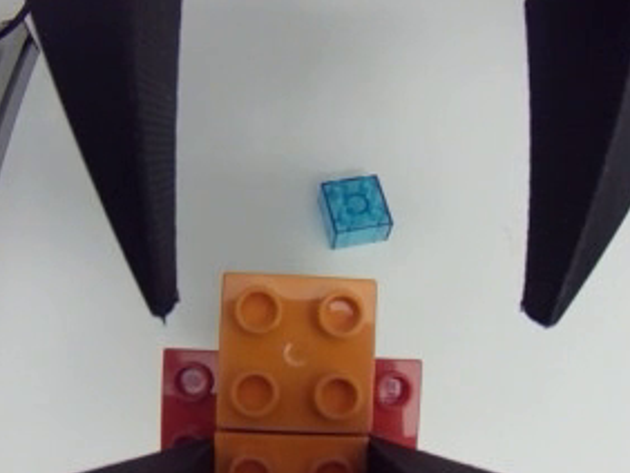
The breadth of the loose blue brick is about 3.4 cm.
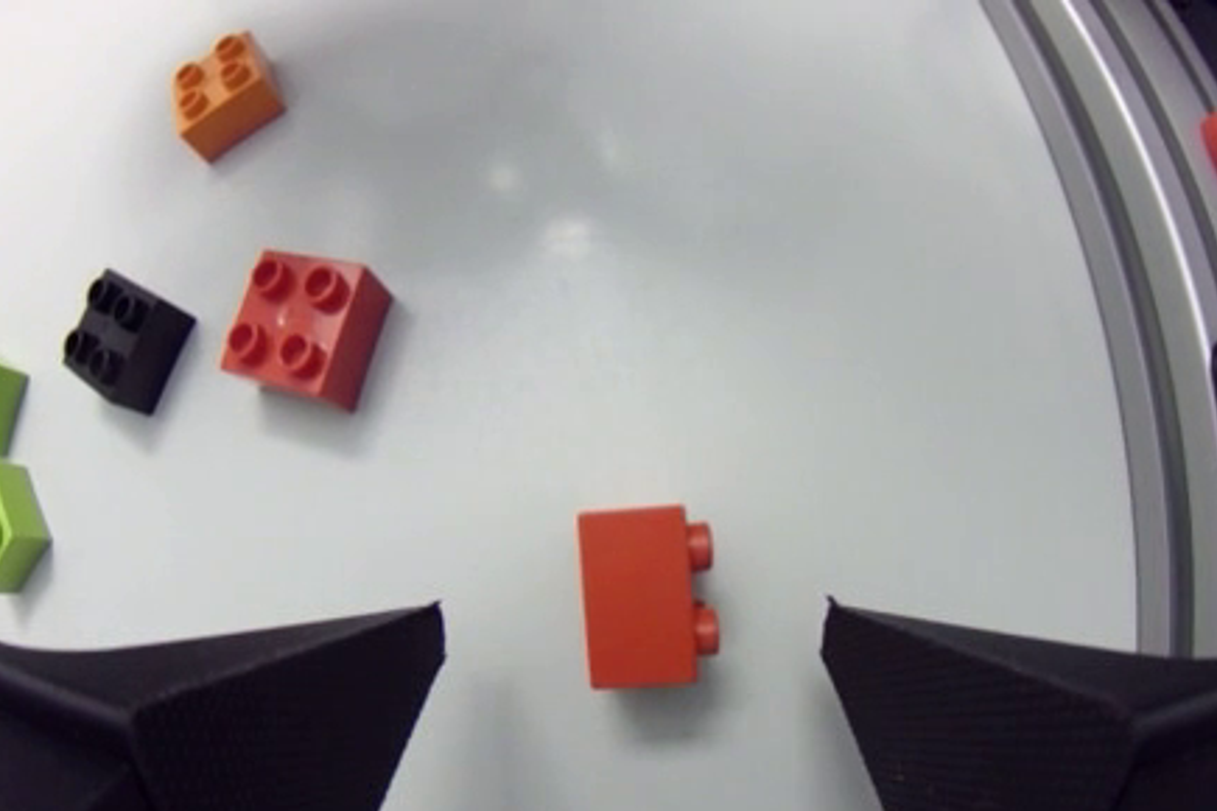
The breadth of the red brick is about 2.0 cm.
